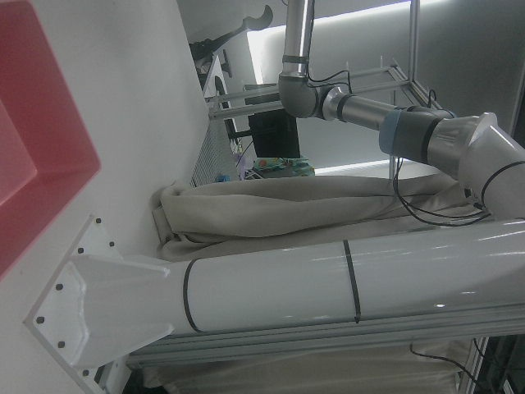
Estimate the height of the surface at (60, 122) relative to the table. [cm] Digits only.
7.4
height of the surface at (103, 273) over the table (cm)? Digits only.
5.5
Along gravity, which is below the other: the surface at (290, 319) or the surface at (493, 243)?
surface at (290, 319)
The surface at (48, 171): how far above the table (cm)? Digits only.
2.0
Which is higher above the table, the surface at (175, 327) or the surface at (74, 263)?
surface at (175, 327)
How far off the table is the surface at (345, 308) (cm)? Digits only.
43.8
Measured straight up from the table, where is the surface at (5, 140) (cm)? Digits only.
0.0
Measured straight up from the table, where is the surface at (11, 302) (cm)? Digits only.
0.0
